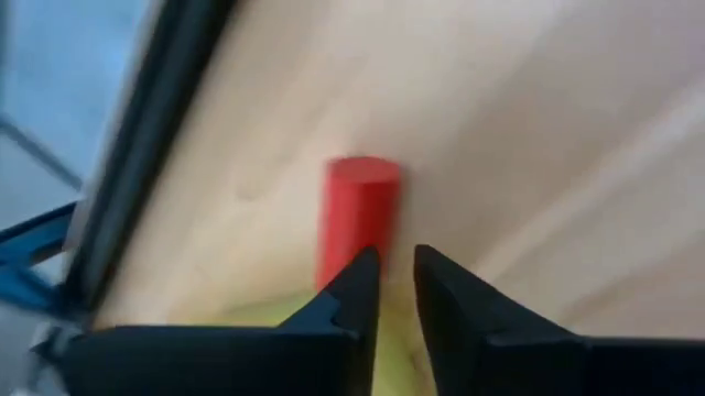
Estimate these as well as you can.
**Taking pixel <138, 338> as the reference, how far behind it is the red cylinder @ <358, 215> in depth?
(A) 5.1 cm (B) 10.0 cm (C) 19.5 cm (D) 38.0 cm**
B

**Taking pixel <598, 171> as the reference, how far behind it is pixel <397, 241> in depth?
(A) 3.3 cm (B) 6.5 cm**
A

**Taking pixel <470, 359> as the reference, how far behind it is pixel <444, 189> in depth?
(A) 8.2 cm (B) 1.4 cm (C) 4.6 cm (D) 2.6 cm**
A

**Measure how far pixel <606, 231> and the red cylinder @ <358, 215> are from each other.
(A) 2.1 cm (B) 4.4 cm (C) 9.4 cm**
C

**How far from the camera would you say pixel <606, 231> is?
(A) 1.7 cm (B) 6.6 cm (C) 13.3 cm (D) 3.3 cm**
C

